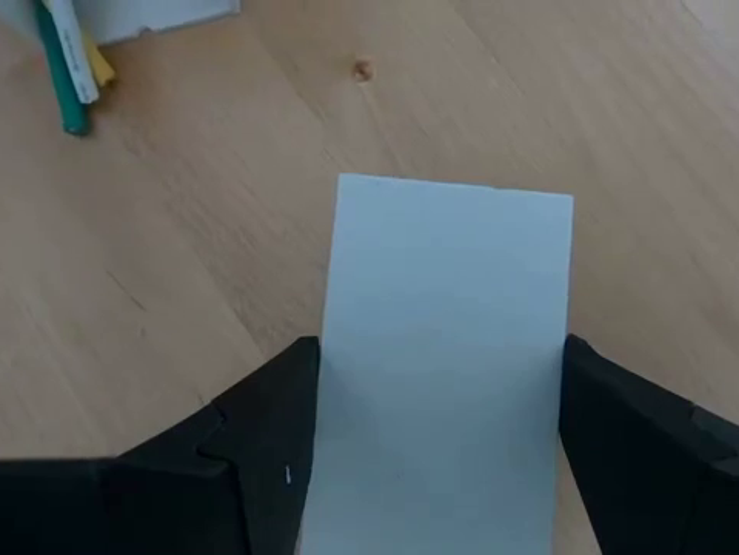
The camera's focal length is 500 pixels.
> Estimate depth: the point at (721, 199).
0.11 m.
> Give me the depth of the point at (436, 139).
0.11 m.
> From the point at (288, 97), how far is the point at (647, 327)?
0.10 m.
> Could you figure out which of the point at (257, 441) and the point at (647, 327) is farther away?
The point at (647, 327).
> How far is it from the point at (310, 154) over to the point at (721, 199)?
0.09 m.
